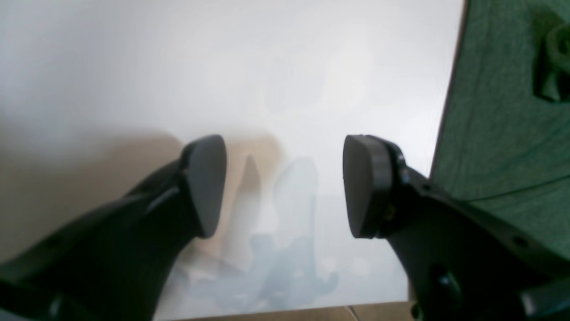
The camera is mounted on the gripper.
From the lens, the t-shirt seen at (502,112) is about 15.8 cm away.
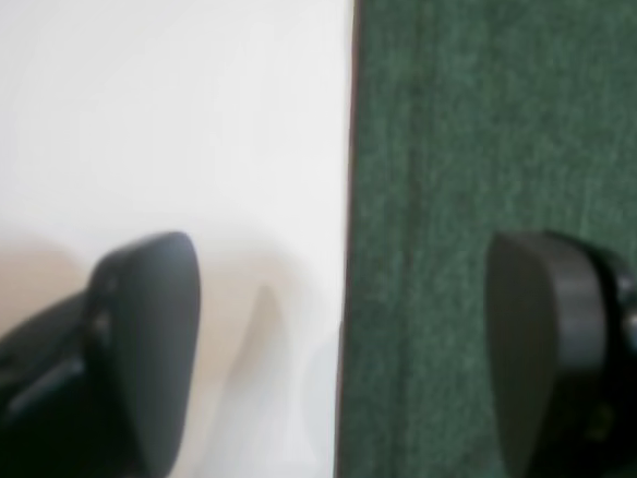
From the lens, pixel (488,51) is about 16.6 cm away.
